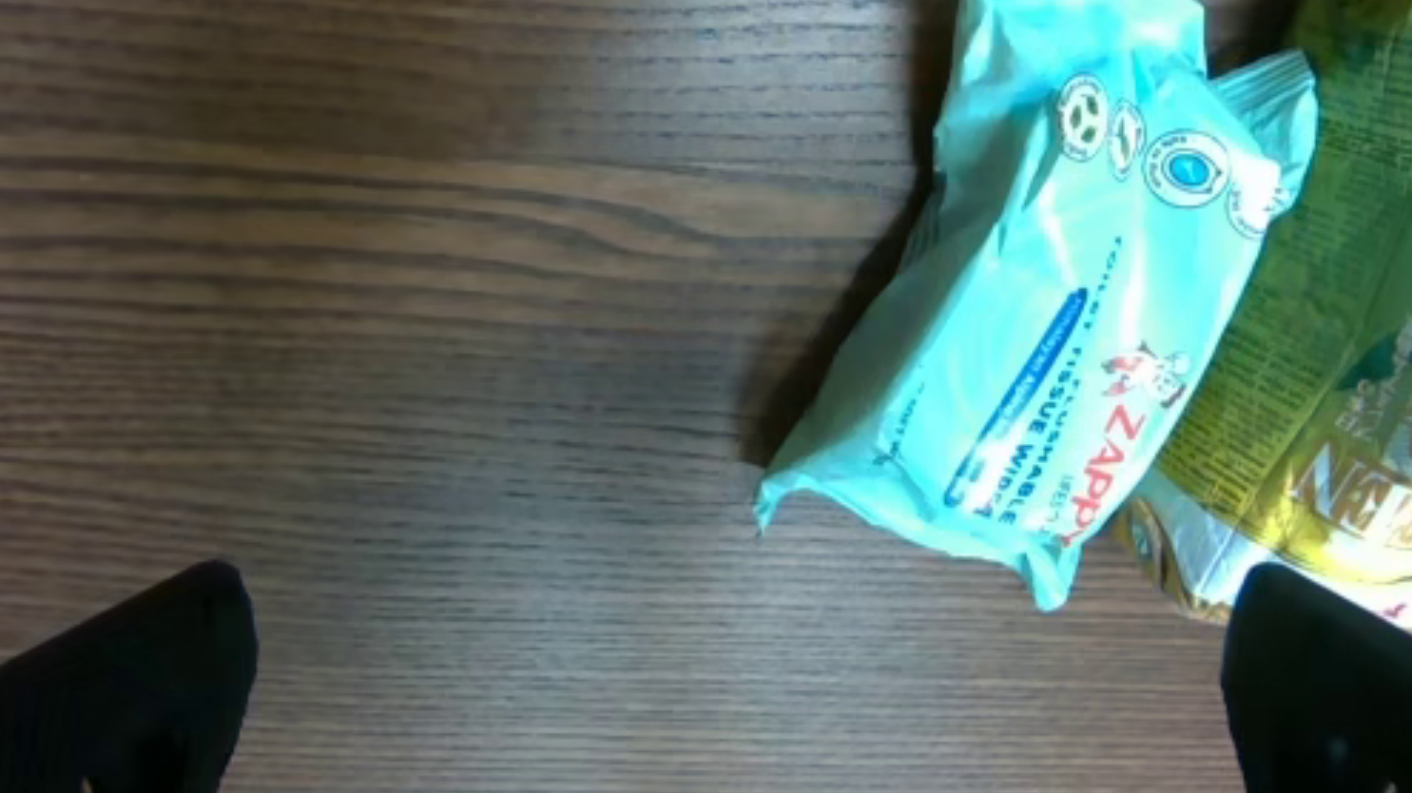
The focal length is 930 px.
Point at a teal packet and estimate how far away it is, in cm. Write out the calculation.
Position in the image: (1122, 166)
Endpoints: (913, 234), (1213, 352)
Span in the image = sqrt((1213 - 913)^2 + (352 - 234)^2) = 322 px
Real span: about 6.0 cm
Depth = focal length * real span / span in the image = 930 * 6.0 / 322 = 17.3 cm
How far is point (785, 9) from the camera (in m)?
0.180
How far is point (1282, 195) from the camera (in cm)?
16.6
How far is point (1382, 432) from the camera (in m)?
0.163
